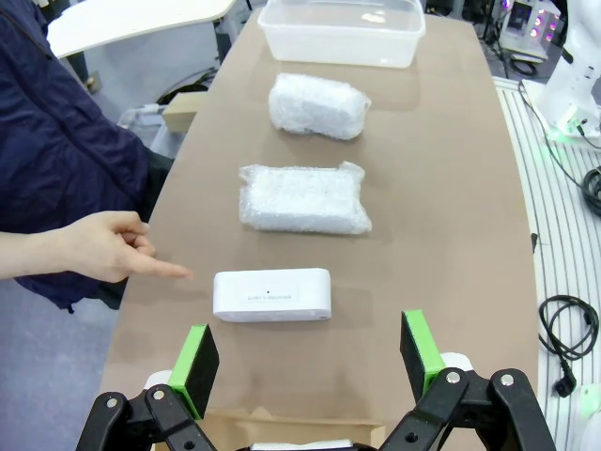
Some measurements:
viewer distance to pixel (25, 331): 1383 millimeters
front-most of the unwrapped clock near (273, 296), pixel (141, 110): The unwrapped clock near (273, 296)
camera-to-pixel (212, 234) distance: 489 millimeters
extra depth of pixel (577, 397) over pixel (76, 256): 111 millimeters
